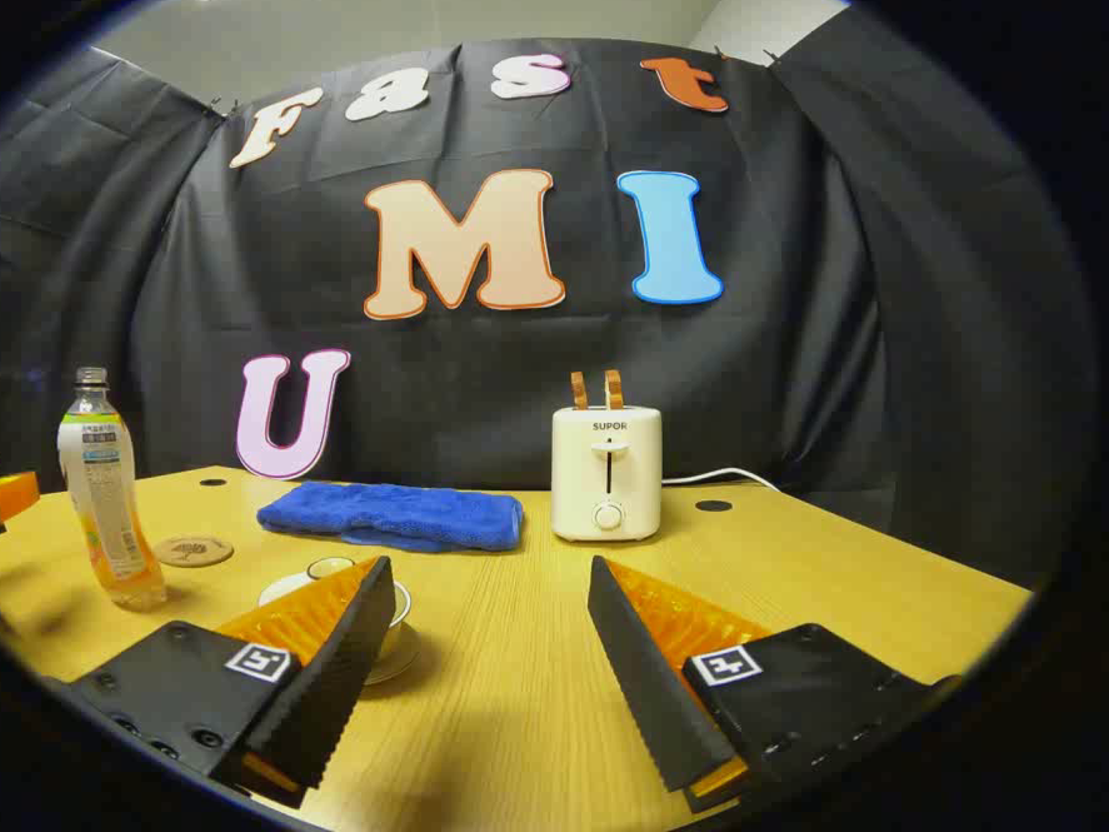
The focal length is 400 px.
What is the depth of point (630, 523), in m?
0.410
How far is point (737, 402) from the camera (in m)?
0.612
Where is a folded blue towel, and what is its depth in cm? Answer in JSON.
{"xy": [394, 516], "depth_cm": 43.0}
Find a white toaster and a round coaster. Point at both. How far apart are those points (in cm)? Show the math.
White toaster: pixel (605, 468), depth ≈ 41.8 cm
Round coaster: pixel (193, 551), depth ≈ 30.8 cm
Gap across the image ≈ 46.2 cm
Depth gap = 41.8 - 30.8 = 11.0 cm
Total distance = √(gap across the image² + depth gap²) = √(46.2² + 11.0²) = 47.5 cm
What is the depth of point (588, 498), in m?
0.424
